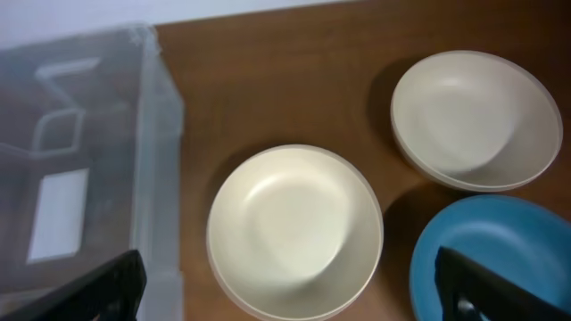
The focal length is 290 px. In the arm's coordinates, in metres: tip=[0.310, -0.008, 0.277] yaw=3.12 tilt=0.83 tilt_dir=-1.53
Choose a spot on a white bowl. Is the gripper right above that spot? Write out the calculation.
White bowl: pixel (294, 234)
Where the gripper would land: (300, 277)
Offset right in the image ≈ -0.006 m
Offset up in the image ≈ 0.051 m
Image right, in the arm's axes = (cos(yaw), sin(yaw)) = (cos(3.12), sin(3.12)) = (-1.000, 0.022)
Image up, in the arm's axes = (-sin(yaw), cos(yaw)) = (-0.022, -1.000)
Move = offset right × image right + offset up × image up = -0.006 × (-1.000, 0.022) + 0.051 × (-0.022, -1.000) = (0.005, -0.051) m
Target = tip + move = (0.310, -0.008) + (0.005, -0.051) = (0.315, -0.059) m
Distance to move = √(0.005² + (-0.051)²) = 0.051 m
Lined up (within 0.02 m)? 0.051 ≥ 0.02, so no
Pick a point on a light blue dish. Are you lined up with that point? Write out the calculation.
Light blue dish: pixel (496, 227)
Where the gripper would land: (300, 277)
Offset right in the image ≈ 0.240 m
Offset up in the image ≈ 0.055 m
Image right, in the arm's axes = (cos(yaw), sin(yaw)) = (cos(3.12), sin(3.12)) = (-1.000, 0.022)
Image up, in the arm's axes = (-sin(yaw), cos(yaw)) = (-0.022, -1.000)
Move = offset right × image right + offset up × image up = 0.240 × (-1.000, 0.022) + 0.055 × (-0.022, -1.000) = (-0.241, -0.050) m
Target = tip + move = (0.310, -0.008) + (-0.241, -0.050) = (0.069, -0.058) m
Distance to move = √((-0.241)² + (-0.050)²) = 0.246 m
Lined up (within 0.02 m)? 0.246 ≥ 0.02, so no
